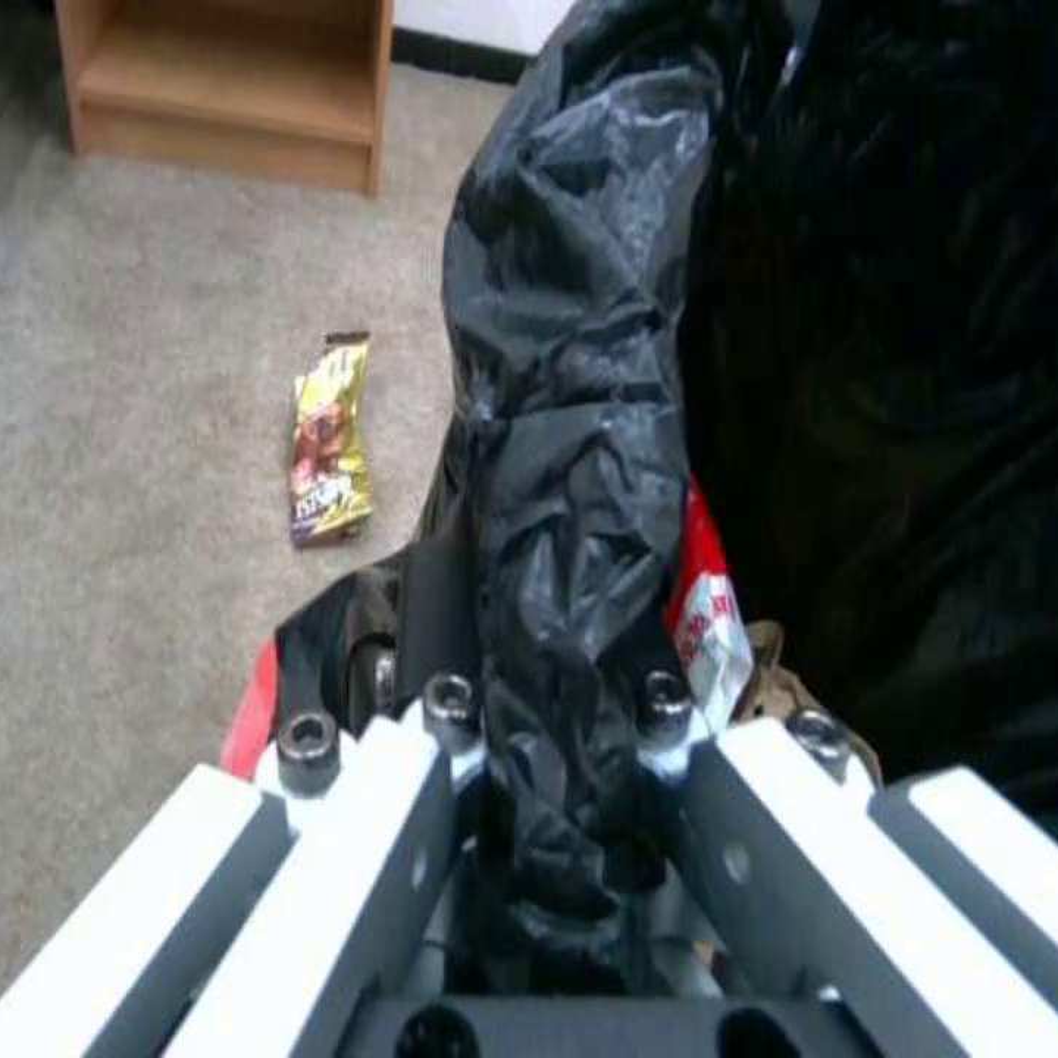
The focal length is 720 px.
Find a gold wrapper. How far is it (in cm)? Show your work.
Position in the image: (329, 440)
Endpoints: (327, 340), (331, 538)
Span in pixels = sqrt((331 - 327)^2 + (538 - 340)^2) = 198 px
Physical span: about 18.6 cm
Distance = focal length * physical span / span in pixels = 720 * 18.6 / 198 = 67.6 cm
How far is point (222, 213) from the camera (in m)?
0.879
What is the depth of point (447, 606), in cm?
11.1
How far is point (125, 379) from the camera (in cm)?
69.4
